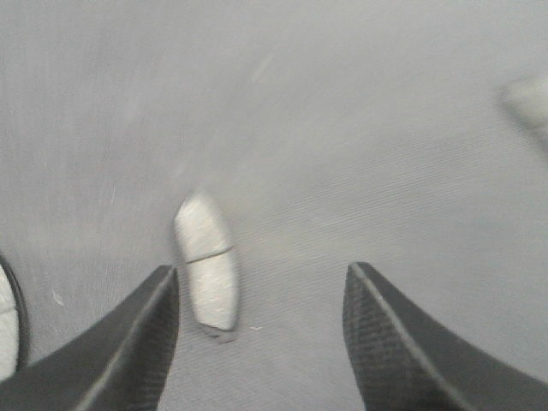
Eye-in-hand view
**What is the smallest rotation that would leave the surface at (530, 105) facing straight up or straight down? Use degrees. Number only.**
10

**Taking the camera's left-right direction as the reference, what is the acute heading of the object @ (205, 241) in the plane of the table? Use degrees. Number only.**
72

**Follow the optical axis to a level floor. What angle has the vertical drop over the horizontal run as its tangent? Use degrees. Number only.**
69

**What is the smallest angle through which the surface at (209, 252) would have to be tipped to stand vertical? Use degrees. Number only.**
89

